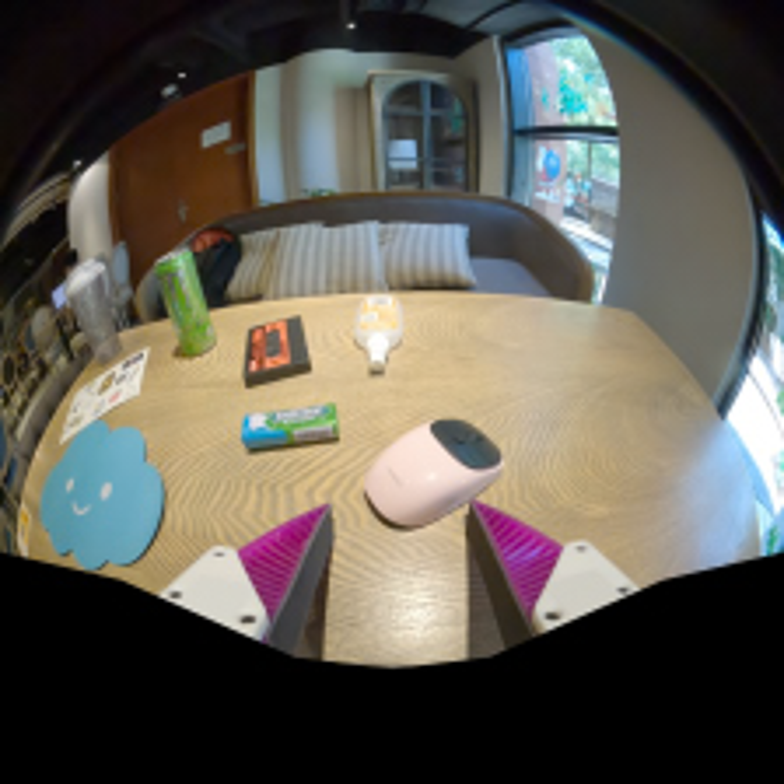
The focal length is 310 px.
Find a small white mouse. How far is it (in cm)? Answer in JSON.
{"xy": [435, 470], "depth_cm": 19.6}
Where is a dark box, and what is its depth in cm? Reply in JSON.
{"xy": [274, 348], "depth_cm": 34.1}
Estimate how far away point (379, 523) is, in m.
0.198
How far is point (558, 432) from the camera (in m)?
0.252
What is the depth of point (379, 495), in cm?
19.5
